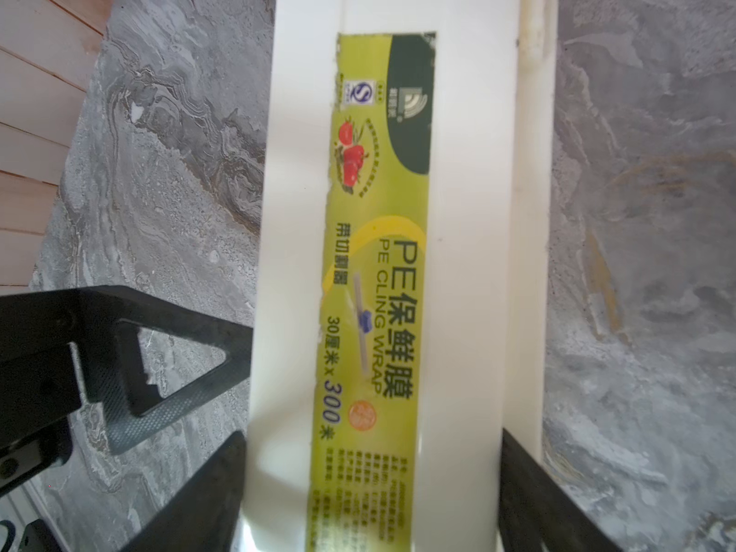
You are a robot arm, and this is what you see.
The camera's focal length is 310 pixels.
Input: In this picture, how far from the camera is the spot at pixel x=635, y=234 in mm? Answer in a sentence.
Output: It's roughly 148mm from the lens.
Input: 80mm: is the spot at pixel x=238, y=342 farther than that from the camera? Answer yes or no.
Output: yes
Input: Between the spot at pixel x=255, y=524 and the spot at pixel x=161, y=271, how much farther out is the latter in mm? Tell me briefly.
Output: by 197mm
Input: Quick one: the spot at pixel x=205, y=393 or the spot at pixel x=277, y=296, which is farther out from the camera? Answer in a sentence.
Output: The spot at pixel x=205, y=393 is deeper.
Input: Please compute the straight-line distance between the spot at pixel x=255, y=524 and the spot at pixel x=161, y=271. Use mm. Tell me briefly.
Output: roughly 260mm
Input: Quick check: how far is the spot at pixel x=635, y=234 from the spot at pixel x=277, y=296 in mm? Tell me briefly.
Output: About 168mm.
Input: Tell me how far into the scene the spot at pixel x=502, y=120 sits, measured from the camera. Use mm. Tell me briefly.
Output: Looks like 84mm.
